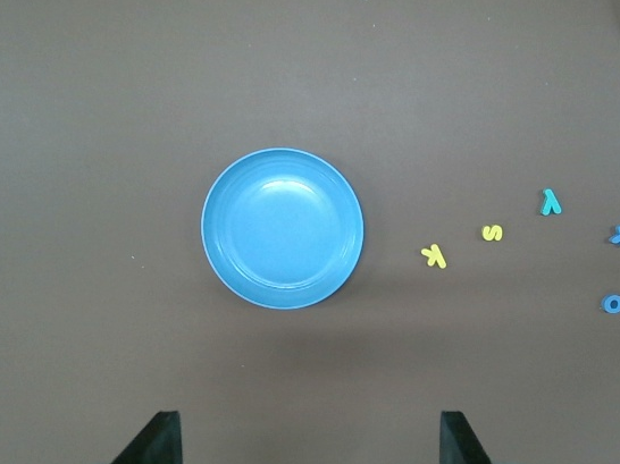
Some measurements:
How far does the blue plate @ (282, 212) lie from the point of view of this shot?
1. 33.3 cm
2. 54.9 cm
2. 54.9 cm

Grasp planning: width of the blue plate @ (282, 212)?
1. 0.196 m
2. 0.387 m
1. 0.196 m

